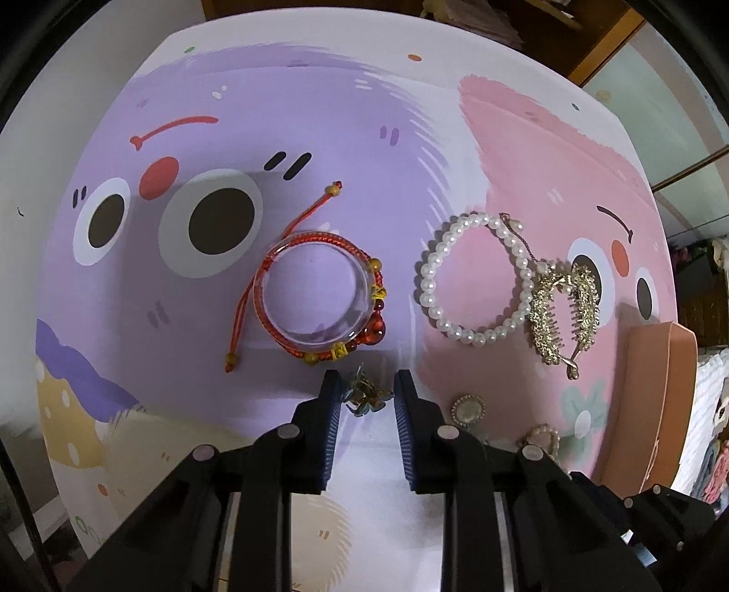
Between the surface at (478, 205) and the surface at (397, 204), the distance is 5cm.
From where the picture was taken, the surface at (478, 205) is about 15cm away.
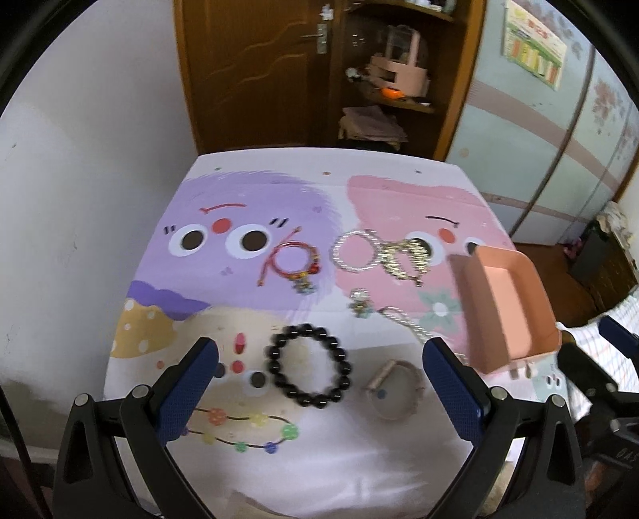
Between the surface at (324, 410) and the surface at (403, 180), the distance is 44cm.
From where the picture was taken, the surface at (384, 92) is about 72cm away.
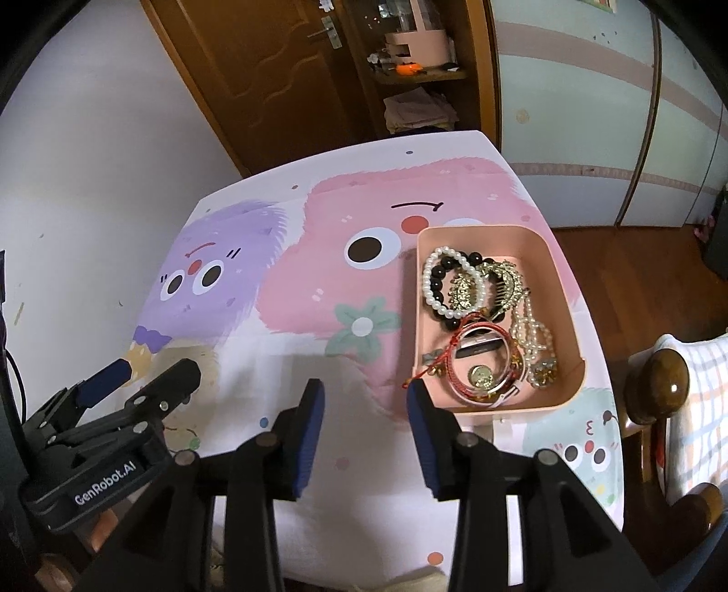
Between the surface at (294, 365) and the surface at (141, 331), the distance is 34cm.
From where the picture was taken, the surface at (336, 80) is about 100cm away.
